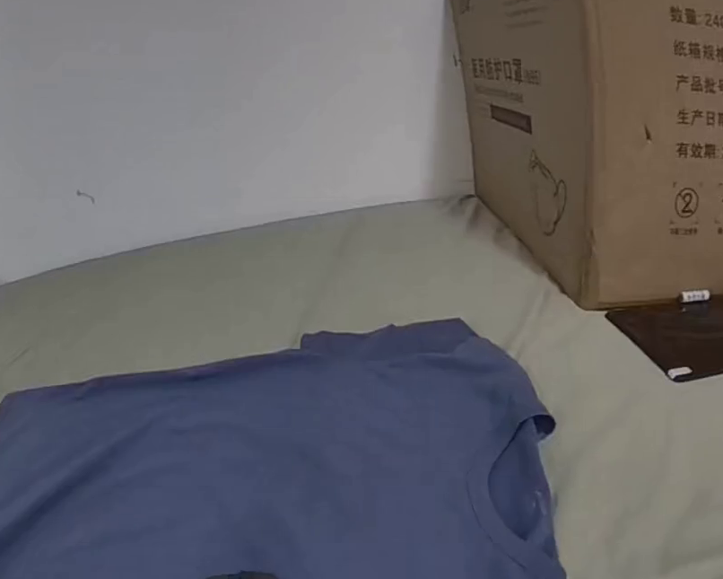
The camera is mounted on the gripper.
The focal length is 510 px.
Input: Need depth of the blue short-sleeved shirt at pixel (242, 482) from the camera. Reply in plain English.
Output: The depth of the blue short-sleeved shirt at pixel (242, 482) is 40.7 cm.
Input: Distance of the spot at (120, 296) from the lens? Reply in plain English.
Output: The spot at (120, 296) appears at a camera distance of 89.9 cm.
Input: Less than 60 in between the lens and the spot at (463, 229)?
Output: Yep.
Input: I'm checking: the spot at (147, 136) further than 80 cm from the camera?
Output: Yep.
